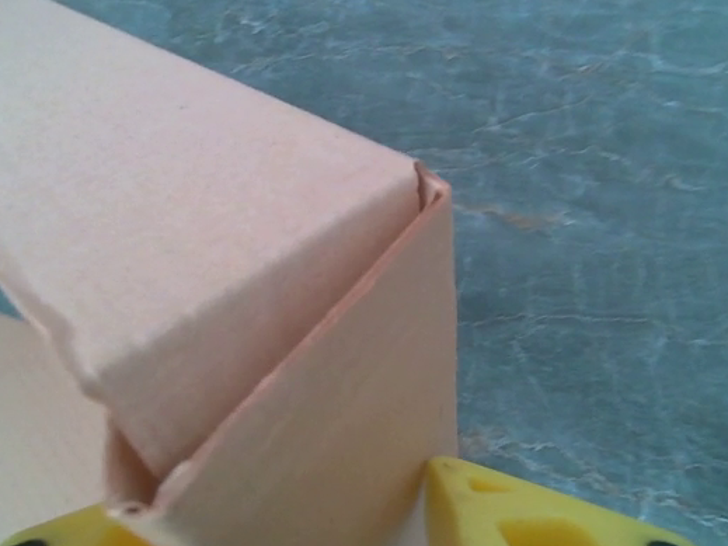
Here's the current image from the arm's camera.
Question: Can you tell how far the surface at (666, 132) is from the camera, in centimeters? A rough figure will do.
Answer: The depth is 25 centimeters.

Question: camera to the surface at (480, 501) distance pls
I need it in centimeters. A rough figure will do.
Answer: 7 centimeters from the camera.

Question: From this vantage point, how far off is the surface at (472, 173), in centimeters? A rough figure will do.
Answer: The depth is 26 centimeters.

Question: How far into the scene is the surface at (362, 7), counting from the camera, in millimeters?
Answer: Its depth is about 325 millimeters.

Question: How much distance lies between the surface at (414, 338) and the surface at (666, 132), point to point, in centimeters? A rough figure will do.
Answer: My estimate is 23 centimeters.

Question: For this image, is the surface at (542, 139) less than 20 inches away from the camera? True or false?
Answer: true

